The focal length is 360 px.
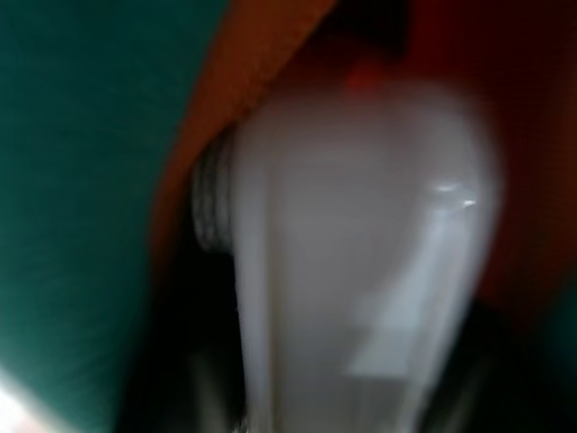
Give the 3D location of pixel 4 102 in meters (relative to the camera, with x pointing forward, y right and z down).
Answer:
(0.036, -0.029, -0.012)

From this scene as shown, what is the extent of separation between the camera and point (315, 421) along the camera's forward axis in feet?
0.199

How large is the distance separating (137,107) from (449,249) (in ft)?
0.155

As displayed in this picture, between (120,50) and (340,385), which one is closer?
(120,50)

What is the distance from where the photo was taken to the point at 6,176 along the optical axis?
0.039 metres

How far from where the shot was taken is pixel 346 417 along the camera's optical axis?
0.060 meters

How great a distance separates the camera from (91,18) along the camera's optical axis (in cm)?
3.4

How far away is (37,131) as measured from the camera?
35 mm

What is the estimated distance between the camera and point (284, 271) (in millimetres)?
54

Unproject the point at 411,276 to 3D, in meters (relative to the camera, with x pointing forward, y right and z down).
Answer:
(0.053, 0.018, 0.009)

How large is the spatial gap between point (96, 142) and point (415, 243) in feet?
0.144

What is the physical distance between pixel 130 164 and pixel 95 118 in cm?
1.0

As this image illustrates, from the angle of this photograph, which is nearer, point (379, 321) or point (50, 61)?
point (50, 61)

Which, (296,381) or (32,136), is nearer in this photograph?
(32,136)

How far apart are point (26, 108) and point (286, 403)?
55mm

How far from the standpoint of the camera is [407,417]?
0.060 metres

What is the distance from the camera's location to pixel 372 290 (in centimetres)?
5.3
